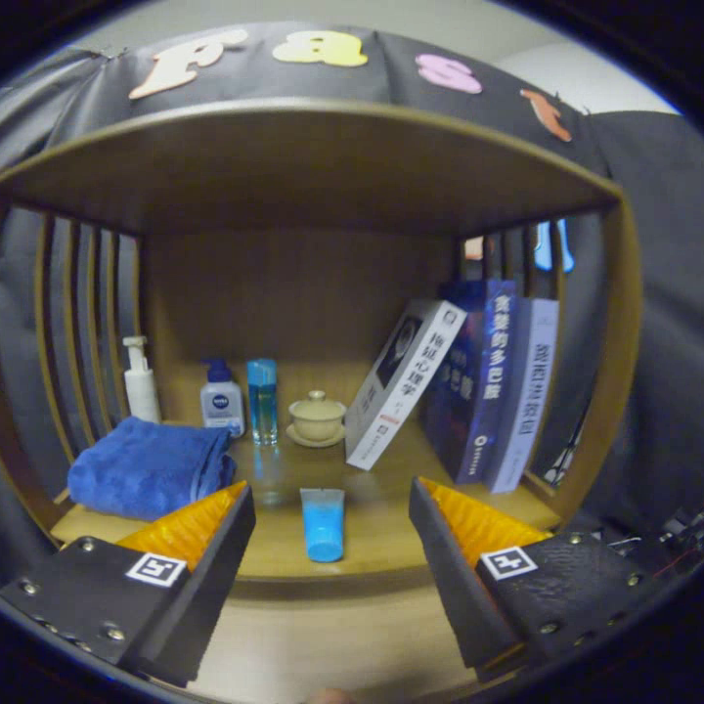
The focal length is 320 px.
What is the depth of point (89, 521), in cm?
21.8
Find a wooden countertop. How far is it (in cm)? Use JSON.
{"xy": [384, 533], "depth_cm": 26.1}
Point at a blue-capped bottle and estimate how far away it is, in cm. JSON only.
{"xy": [222, 396], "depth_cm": 43.4}
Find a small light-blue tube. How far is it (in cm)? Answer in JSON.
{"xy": [323, 528], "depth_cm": 23.4}
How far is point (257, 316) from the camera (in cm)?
48.5
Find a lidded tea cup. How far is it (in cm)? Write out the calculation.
Pixel: (317, 418)
Endpoints: (291, 418), (343, 420)
Span in pixels = √((343 - 291)² + (420 - 418)²) = 52 px
Physical span ≈ 7.0 cm
Depth = focal length × physical span / span in pixels = 320 × 7.0 / 52 = 43.1 cm
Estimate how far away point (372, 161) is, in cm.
21.5
